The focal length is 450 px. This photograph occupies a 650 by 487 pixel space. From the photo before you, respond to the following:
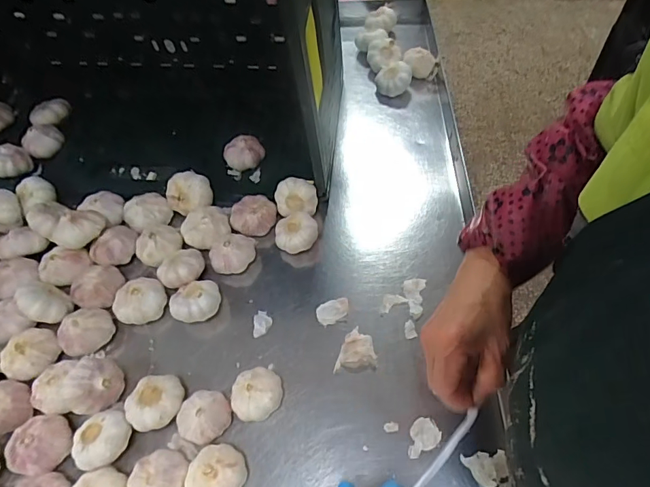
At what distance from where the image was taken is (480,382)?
36.4 centimetres

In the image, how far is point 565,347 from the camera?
25.2 centimetres

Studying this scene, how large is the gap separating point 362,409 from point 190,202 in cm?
37.0

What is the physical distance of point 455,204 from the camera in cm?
66.2

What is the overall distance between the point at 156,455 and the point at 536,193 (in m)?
0.462

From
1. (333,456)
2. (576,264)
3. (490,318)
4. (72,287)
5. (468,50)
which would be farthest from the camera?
(468,50)

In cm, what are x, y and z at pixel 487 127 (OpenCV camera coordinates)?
(78.7, -56.0, 206.7)

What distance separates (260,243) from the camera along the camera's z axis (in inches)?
26.11

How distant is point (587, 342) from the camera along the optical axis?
233 mm

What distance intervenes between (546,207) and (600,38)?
2556 millimetres

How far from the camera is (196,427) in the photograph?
48.5 centimetres

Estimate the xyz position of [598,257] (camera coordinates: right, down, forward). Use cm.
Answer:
(16.6, 0.8, 25.1)

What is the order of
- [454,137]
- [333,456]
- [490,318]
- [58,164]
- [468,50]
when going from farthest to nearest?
1. [468,50]
2. [58,164]
3. [454,137]
4. [333,456]
5. [490,318]

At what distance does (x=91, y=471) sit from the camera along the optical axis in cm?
48.3

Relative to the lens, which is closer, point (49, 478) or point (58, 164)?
point (49, 478)

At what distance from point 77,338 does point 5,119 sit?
43.3cm

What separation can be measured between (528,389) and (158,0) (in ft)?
2.630

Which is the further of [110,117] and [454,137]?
[110,117]

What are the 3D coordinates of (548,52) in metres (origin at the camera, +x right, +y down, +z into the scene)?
(1.231, -1.054, 2.325)

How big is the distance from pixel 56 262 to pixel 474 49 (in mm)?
2579

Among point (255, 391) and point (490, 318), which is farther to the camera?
point (255, 391)

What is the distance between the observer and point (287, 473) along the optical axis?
1.578 ft

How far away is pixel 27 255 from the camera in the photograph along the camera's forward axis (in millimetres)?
655
